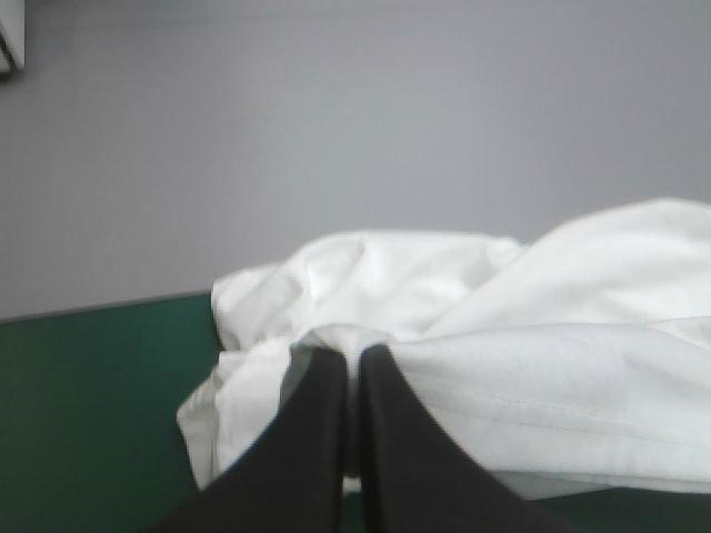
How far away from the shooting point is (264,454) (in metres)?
0.075

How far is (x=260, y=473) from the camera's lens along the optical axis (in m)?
0.071

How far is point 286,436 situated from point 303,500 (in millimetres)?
17

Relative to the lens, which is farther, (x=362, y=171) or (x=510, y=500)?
(x=362, y=171)

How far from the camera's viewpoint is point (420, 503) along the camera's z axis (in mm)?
63

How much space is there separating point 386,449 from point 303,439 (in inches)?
0.47

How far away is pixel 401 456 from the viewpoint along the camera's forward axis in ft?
0.246

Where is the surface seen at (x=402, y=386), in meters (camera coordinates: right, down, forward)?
(0.009, 0.026, 0.096)

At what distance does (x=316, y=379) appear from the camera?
3.86 inches

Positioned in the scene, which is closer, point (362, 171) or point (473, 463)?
point (473, 463)

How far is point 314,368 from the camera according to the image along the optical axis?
0.338ft

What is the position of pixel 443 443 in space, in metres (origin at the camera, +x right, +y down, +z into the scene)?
(0.013, 0.029, 0.079)

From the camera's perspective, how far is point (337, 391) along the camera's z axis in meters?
0.094

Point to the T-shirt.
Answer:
[533, 366]

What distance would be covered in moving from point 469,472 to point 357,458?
0.151ft

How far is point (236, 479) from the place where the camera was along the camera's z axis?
0.228ft
